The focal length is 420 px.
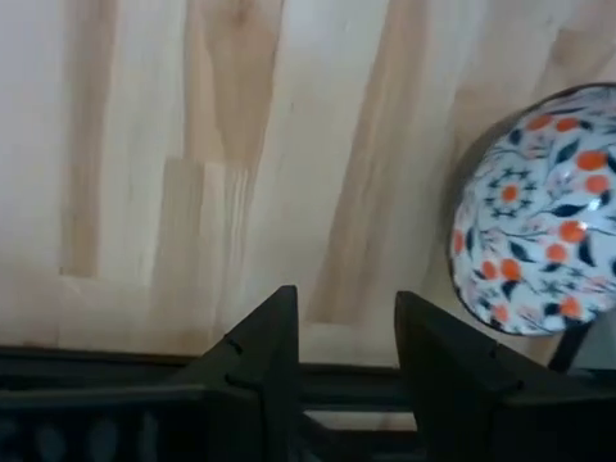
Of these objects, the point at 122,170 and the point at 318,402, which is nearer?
the point at 122,170

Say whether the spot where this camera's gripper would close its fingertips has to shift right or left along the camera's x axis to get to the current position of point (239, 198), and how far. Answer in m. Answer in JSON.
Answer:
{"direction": "left", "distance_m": 0.048}

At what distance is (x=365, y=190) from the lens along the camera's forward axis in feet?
0.775

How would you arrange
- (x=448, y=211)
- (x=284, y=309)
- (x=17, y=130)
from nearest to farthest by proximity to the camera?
1. (x=284, y=309)
2. (x=17, y=130)
3. (x=448, y=211)

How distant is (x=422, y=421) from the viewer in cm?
8.5

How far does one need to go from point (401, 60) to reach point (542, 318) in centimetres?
16.4

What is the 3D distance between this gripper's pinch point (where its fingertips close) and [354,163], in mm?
133

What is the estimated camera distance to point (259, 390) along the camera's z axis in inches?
2.38

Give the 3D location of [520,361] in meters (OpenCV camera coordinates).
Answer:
(0.035, 0.022, 0.068)

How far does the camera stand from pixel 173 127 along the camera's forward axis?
7.89 inches

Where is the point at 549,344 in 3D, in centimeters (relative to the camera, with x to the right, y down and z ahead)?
(18.1, 8.5, 30.5)

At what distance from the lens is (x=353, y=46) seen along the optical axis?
20.5 cm

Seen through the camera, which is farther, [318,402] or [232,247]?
[318,402]

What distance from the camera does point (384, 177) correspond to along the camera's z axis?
0.774 feet

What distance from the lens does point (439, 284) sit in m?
0.275

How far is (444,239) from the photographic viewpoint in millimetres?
262

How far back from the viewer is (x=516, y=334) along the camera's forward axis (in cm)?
23.6

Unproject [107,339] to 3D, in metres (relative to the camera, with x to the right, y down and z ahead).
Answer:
(-0.114, 0.061, 0.235)

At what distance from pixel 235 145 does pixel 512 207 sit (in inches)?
5.81

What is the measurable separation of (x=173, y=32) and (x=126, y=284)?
0.129 meters

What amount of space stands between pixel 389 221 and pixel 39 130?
18.4 centimetres

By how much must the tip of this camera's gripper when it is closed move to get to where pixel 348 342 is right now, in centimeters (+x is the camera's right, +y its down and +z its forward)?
(1.5, 5.4, 16.7)

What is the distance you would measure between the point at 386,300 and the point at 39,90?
0.218 metres

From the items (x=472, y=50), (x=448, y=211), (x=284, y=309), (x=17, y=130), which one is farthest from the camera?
(x=448, y=211)

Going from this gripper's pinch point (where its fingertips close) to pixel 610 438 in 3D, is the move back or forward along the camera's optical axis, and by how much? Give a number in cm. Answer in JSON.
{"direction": "back", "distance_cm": 7.0}

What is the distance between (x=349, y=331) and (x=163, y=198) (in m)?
0.144

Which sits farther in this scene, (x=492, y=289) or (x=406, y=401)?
(x=406, y=401)
